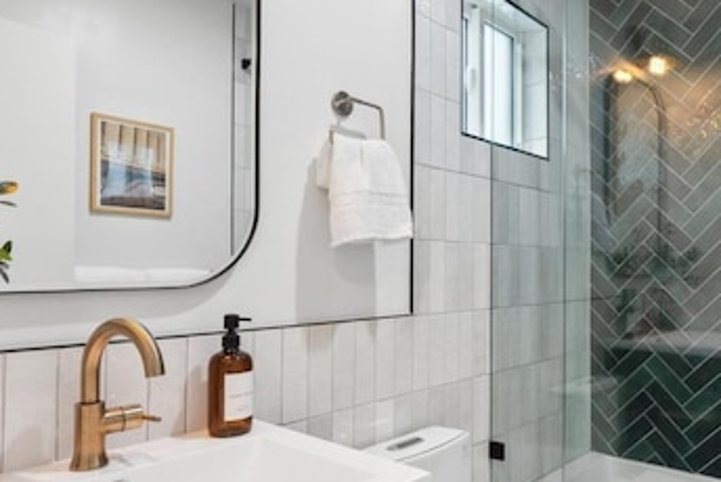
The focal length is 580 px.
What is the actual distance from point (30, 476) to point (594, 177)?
1.59 m

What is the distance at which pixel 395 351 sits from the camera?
1527 millimetres

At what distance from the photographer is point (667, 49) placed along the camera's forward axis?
161 centimetres

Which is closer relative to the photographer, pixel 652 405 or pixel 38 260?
pixel 38 260

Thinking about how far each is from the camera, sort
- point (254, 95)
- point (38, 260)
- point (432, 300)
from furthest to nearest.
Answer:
point (432, 300) > point (254, 95) > point (38, 260)

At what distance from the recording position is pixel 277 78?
52.3 inches

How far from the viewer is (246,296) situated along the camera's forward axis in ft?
4.10

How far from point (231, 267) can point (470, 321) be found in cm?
83

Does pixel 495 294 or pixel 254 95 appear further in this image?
pixel 495 294

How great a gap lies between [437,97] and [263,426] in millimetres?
1029

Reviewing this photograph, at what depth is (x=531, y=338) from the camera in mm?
1845

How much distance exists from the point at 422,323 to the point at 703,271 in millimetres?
826

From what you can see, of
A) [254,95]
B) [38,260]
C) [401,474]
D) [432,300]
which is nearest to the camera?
[401,474]

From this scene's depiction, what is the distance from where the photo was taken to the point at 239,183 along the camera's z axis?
49.4 inches

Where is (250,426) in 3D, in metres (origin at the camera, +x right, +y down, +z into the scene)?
(-0.19, 0.35, 1.13)

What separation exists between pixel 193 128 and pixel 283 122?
200 millimetres

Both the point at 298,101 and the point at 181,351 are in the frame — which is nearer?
the point at 181,351

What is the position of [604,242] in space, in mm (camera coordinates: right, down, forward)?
(790, 3, 1758)

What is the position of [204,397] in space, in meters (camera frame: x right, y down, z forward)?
(-0.29, 0.30, 1.17)

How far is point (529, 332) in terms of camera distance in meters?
1.85

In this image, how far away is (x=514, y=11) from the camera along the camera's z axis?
6.27 feet

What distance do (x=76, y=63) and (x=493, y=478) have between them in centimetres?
158

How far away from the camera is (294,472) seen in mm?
1002
